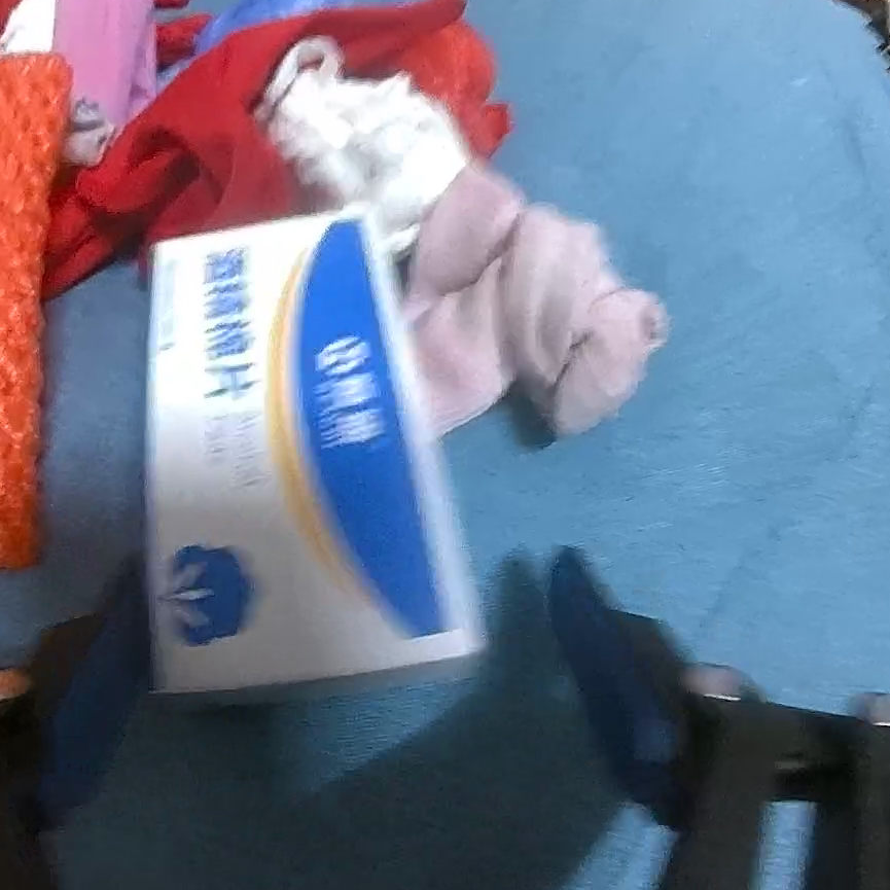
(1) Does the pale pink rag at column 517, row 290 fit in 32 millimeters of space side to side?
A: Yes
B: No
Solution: B
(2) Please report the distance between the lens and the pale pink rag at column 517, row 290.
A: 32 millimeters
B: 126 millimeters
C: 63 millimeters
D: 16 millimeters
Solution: B
